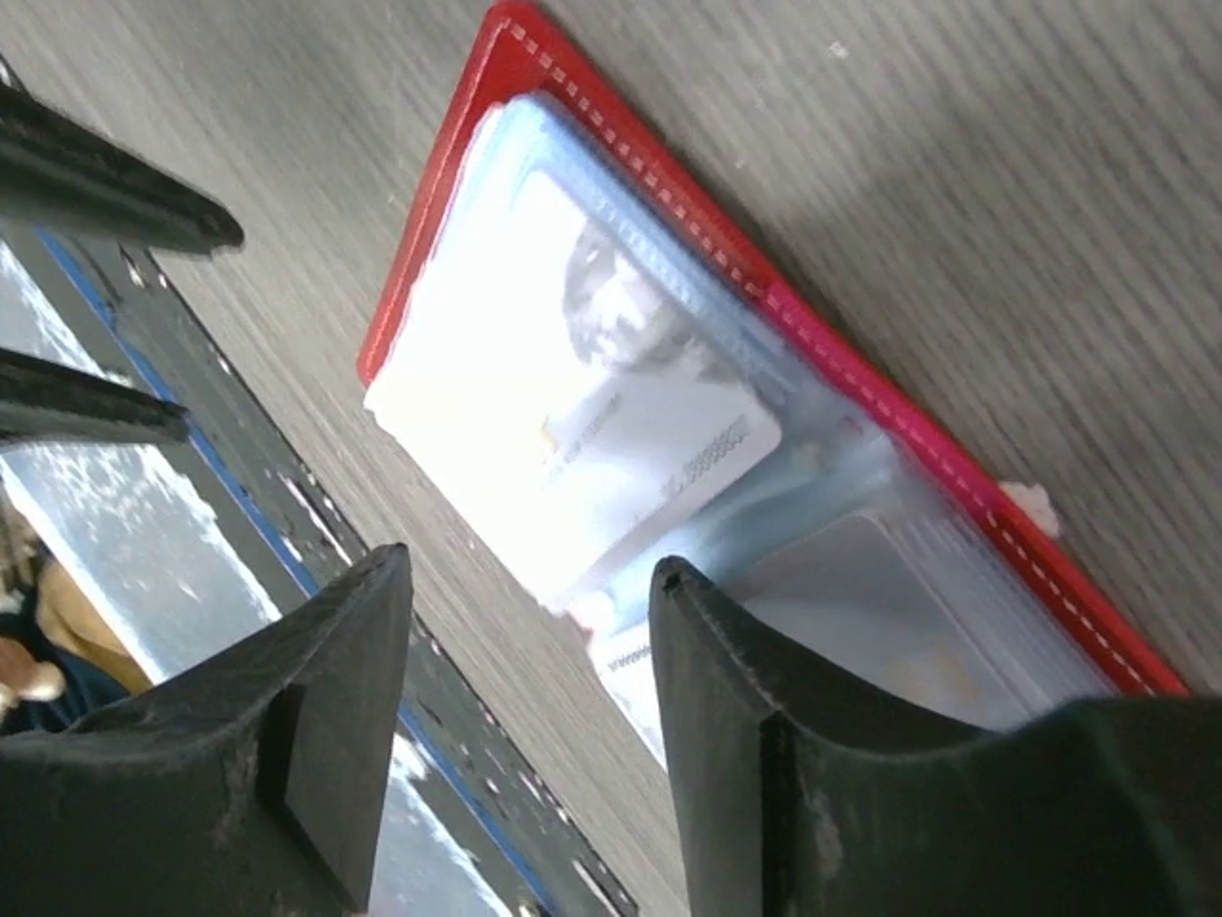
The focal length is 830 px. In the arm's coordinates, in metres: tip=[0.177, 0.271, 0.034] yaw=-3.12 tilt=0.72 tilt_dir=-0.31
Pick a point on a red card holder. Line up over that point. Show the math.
Red card holder: pixel (527, 58)
Where the gripper would land: (579, 524)
Error right in the picture ~ -0.016 m
Error up in the picture ~ 0.079 m
Picture right, in the arm's axes = (cos(yaw), sin(yaw)) = (cos(-3.12), sin(-3.12)) = (-1.000, -0.022)
Picture up, in the arm's axes = (-sin(yaw), cos(yaw)) = (0.022, -1.000)
Move = error right * picture right + error up * picture up = -0.016 * (-1.000, -0.022) + 0.079 * (0.022, -1.000) = (0.018, -0.079) m
New position = tip + move = (0.177, 0.271) + (0.018, -0.079) = (0.195, 0.192) m
Length of the move = sqrt(0.018**2 + (-0.079)**2) = 0.081 m
Lined up before moving (within 0.02 m)? 0.081 >= 0.02, so no
